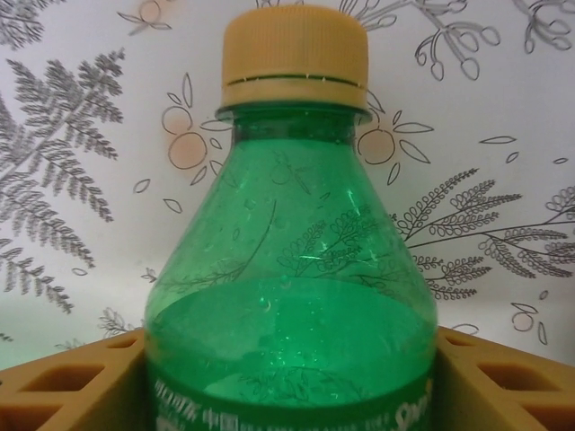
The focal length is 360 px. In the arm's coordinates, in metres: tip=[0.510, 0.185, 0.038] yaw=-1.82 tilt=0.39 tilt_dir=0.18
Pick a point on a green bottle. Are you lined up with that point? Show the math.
Green bottle: pixel (292, 313)
Where the gripper would land: (300, 315)
Offset right in the image ≈ 0.005 m, ignoring height (the point only appears left of the landing spot because of the viewpoint)
Offset up in the image ≈ 0.020 m
Image right, in the arm's axes = (cos(yaw), sin(yaw)) = (cos(-1.82), sin(-1.82)) = (-0.247, -0.969)
Image up, in the arm's axes = (-sin(yaw), cos(yaw)) = (0.969, -0.247)
Move = offset right * image right + offset up * image up = 0.005 * (-0.247, -0.969) + 0.020 * (0.969, -0.247) = (0.018, -0.010) m
Goal = tip + move = (0.510, 0.185) + (0.018, -0.010) = (0.528, 0.175) m
Length of the move = sqrt(0.018^2 + (-0.010)^2) = 0.021 m
Lined up (within 0.02 m)? 0.021 >= 0.02, so no
